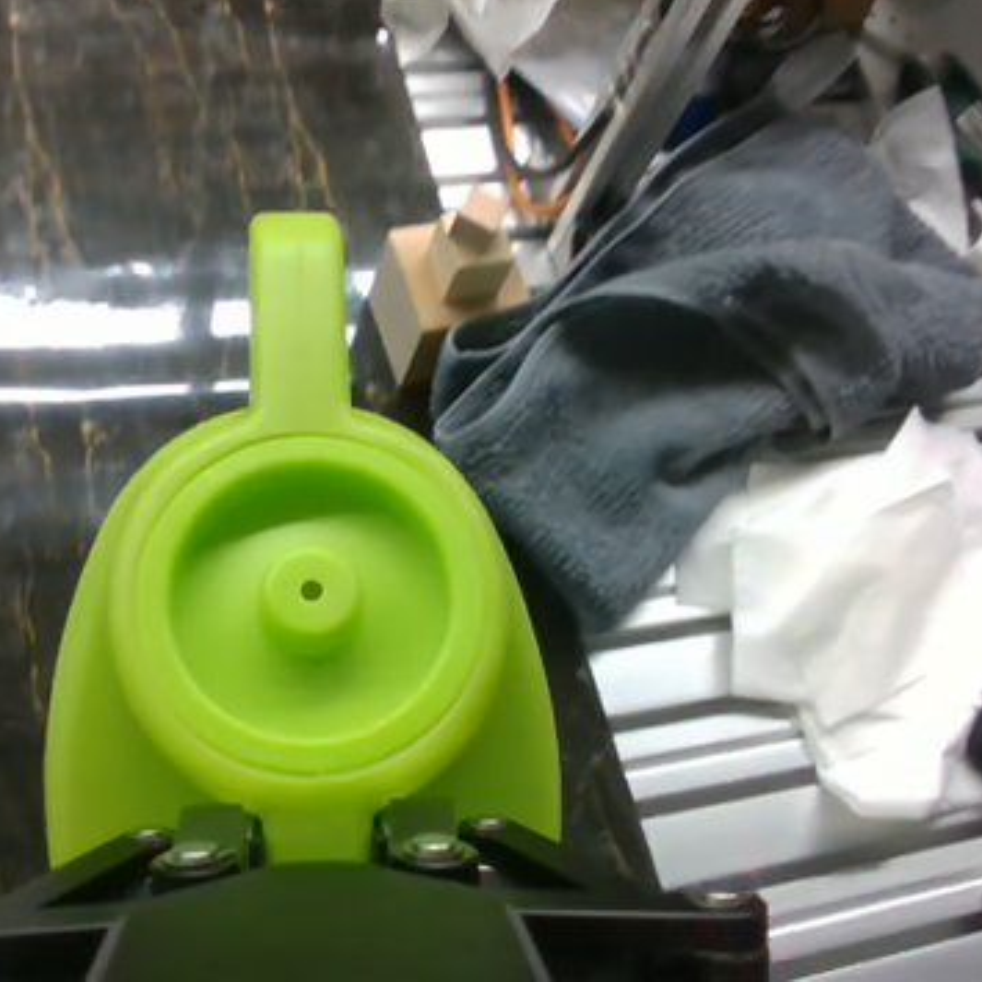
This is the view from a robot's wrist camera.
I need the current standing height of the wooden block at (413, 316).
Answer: 2.6 inches
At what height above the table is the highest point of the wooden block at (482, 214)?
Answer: 4.4 inches
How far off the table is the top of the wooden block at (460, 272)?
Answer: 3.6 inches
